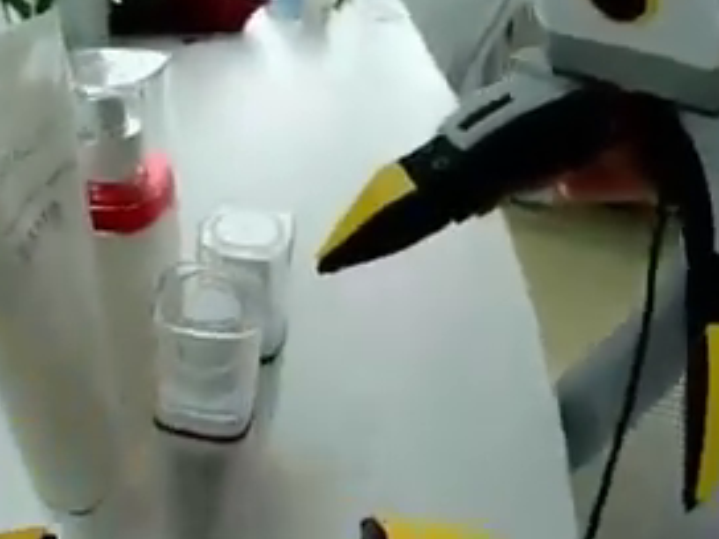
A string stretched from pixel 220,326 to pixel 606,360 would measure 25.0 cm.
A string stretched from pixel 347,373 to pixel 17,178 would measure 21.9 cm.
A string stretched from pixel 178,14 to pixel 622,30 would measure 88.9 cm.
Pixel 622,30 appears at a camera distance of 16.7 cm.
